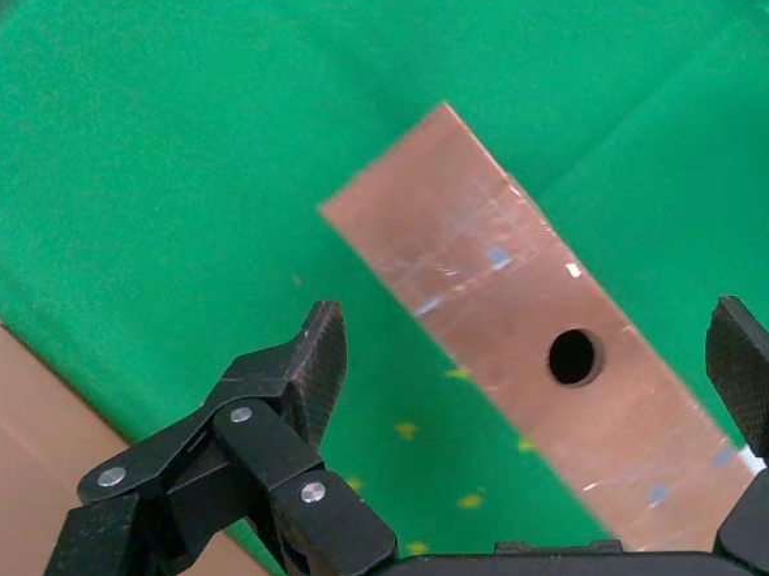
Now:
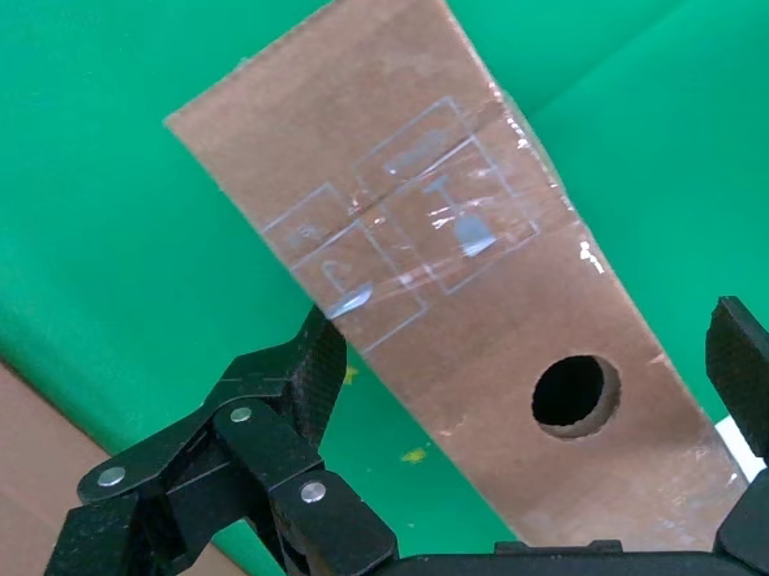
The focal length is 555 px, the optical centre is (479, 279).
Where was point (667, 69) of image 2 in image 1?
[661, 142]
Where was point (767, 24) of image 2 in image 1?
[729, 105]
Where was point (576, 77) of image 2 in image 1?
[594, 153]
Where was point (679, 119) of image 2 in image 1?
[676, 177]
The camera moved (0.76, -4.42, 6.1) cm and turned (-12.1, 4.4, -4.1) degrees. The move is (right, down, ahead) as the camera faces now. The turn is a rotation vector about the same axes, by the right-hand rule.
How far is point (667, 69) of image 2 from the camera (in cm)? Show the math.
Same point in image 1: (661, 142)
Lens distortion: small
With the camera's turn undone = (661, 142) rotated by (12.1, -4.4, 4.1) degrees = (641, 27)
Disparity in y = 27 − 69 = -42 px
Pixels from centre = 27 − 279 = -252 px
Depth = (focal length × move down − pixels from centre × move ahead) ÷ disparity = (555 × (-4.42) − (-252) × 6.1) ÷ (-42) = (-2453.1 − (-1537.2)) ÷ (-42) = -915.9 ÷ (-42) = 21.8 cm
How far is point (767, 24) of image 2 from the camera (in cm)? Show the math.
Same point in image 1: (729, 105)
Lens distortion: small
With the camera's turn undone = (729, 105) rotated by (12.1, -4.4, 4.1) degrees = (716, -8)
Disparity in x = 716 − 767 = -51 px
Pixels from centre = 716 − 479 = 237 px
Depth = (focal length × move right − pixels from centre × move ahead) ÷ disparity = (555 × 0.76 − 237 × 6.1) ÷ (-51) = (421.8 − 1445.7) ÷ (-51) = -1023.9 ÷ (-51) = 20.1 cm
